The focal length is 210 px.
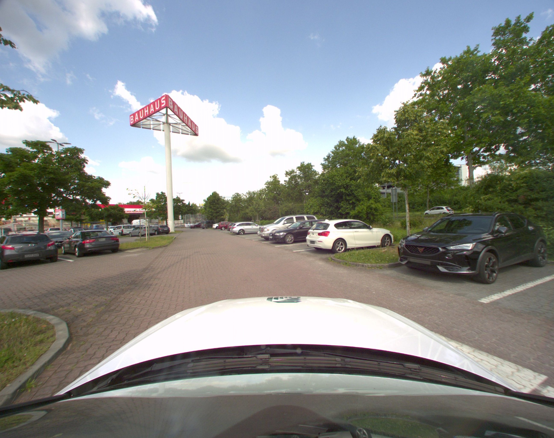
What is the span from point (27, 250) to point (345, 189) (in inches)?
916

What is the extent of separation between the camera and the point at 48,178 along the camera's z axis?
37.8ft

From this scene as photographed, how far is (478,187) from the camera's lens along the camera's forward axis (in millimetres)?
11581

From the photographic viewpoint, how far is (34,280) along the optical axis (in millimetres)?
6611

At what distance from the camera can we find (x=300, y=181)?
42586 millimetres

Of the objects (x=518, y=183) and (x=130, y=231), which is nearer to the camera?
(x=518, y=183)

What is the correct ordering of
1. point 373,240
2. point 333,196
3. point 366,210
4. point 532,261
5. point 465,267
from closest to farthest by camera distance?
point 465,267 → point 532,261 → point 373,240 → point 366,210 → point 333,196

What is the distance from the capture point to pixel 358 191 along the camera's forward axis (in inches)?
755

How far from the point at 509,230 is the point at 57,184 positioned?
20.0m

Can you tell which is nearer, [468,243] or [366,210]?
[468,243]

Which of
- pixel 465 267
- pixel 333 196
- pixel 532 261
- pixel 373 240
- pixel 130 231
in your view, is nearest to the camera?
pixel 465 267

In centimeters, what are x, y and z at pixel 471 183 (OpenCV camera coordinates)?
(1163, -205, 1267)

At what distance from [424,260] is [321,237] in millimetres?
4181

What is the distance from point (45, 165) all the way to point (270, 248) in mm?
13190

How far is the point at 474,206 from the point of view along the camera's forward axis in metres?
11.5

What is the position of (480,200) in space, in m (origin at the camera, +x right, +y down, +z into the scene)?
(10.54, -0.93, 10.96)

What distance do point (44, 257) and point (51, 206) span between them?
522 cm

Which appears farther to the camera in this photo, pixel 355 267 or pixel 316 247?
pixel 316 247

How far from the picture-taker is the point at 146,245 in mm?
14278

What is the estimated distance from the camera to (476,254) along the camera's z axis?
4329mm

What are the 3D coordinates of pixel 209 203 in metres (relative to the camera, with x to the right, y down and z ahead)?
(-20.27, -3.95, 59.02)

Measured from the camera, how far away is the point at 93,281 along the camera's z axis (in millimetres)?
6034

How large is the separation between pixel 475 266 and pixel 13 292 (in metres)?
11.1
